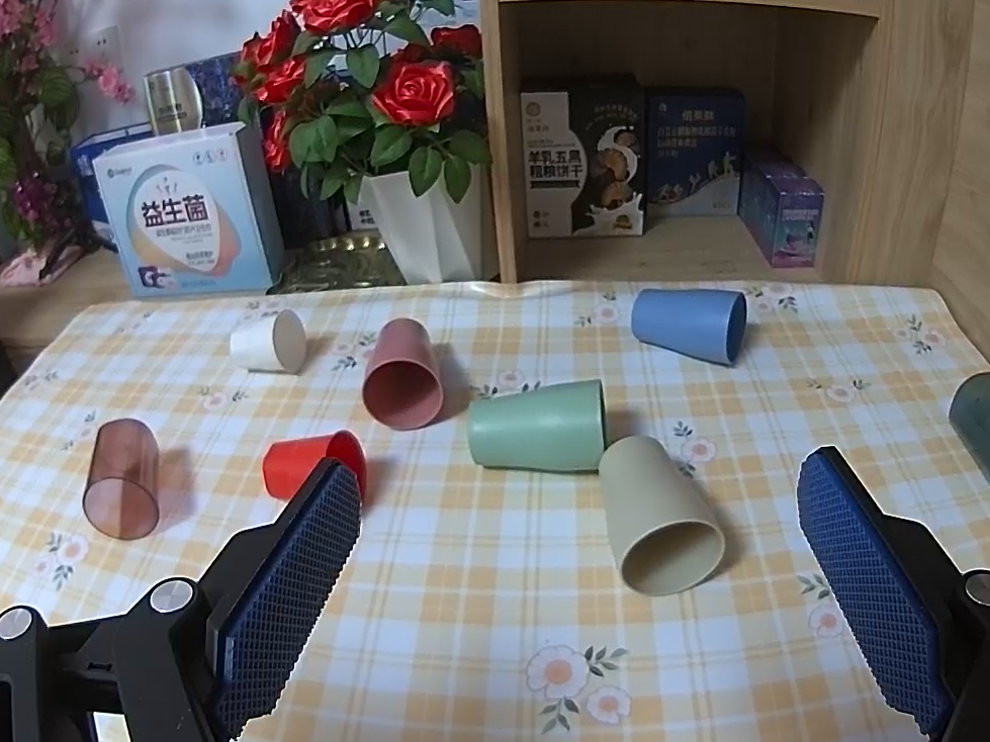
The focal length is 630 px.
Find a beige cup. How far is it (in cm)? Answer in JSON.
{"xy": [682, 542], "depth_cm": 40.7}
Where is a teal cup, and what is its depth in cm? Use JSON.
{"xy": [552, 428], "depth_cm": 46.2}
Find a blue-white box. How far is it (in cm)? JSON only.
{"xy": [187, 199], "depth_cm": 75.3}
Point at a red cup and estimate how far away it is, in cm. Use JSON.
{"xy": [407, 341], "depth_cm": 55.1}
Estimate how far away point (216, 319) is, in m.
0.71
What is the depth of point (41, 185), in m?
0.88
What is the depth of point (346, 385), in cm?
59.5
